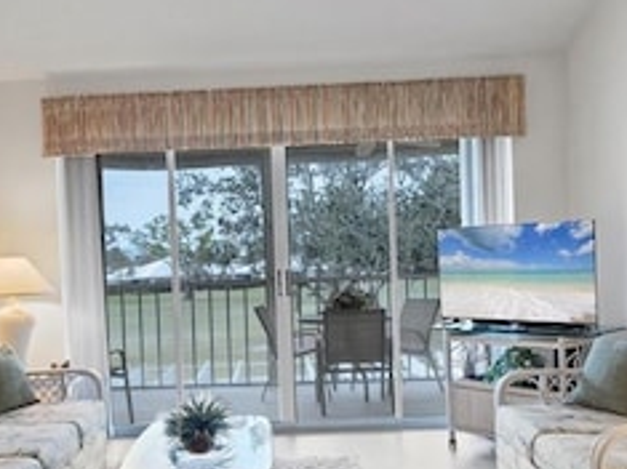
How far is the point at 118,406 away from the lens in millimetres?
5477

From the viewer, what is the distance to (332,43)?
5.10 meters

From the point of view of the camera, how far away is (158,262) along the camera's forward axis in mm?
5403

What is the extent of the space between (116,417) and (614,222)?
11.9ft

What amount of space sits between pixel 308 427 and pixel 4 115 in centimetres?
306

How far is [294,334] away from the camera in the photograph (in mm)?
5396

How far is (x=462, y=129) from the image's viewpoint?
17.5ft

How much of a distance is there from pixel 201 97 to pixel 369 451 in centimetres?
260

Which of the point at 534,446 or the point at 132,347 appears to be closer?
the point at 534,446

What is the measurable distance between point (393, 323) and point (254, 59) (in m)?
2.05

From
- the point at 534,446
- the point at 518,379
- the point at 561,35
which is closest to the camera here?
the point at 534,446

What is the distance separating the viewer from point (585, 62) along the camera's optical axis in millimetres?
5190

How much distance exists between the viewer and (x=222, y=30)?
4.88 m

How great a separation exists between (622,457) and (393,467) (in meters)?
1.68

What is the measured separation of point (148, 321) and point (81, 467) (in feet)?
6.14

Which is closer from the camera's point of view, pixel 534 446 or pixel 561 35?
pixel 534 446

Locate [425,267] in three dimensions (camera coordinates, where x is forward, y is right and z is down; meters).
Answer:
(5.48, 0.76, 0.25)

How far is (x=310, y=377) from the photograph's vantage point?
552 centimetres

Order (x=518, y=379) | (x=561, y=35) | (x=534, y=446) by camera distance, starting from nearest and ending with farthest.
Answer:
(x=534, y=446) → (x=518, y=379) → (x=561, y=35)

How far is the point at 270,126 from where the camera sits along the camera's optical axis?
5.25 m

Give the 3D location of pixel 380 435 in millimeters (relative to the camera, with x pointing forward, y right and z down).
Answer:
(5071, 426, 1355)

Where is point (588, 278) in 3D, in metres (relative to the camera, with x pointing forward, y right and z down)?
(4.39, 1.49, 0.26)

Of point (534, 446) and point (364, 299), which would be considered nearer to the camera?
point (534, 446)
